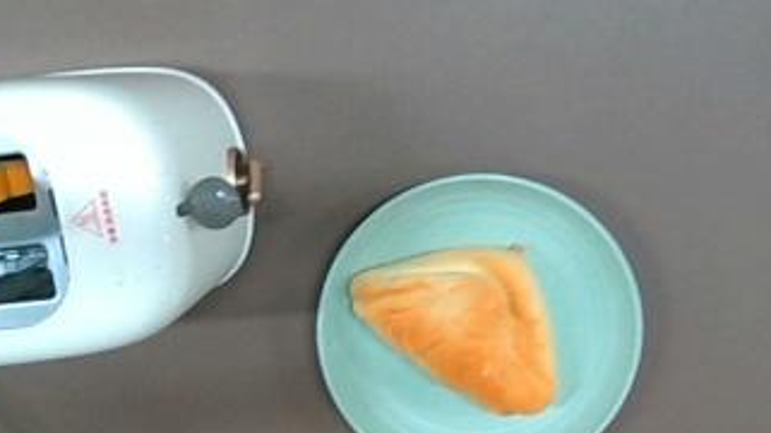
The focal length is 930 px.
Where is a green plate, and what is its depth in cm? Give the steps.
Position in the image: (599, 390)
Opposite edges: (315, 329), (642, 329)
Span in pixels = 642 − 315 = 327 px
True span ≈ 20.3 cm
Depth = focal length × true span ÷ span in pixels = 930 × 20.3 ÷ 327 = 57.7 cm
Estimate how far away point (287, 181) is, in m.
0.57
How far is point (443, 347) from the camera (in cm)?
55.0
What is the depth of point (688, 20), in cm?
53.9
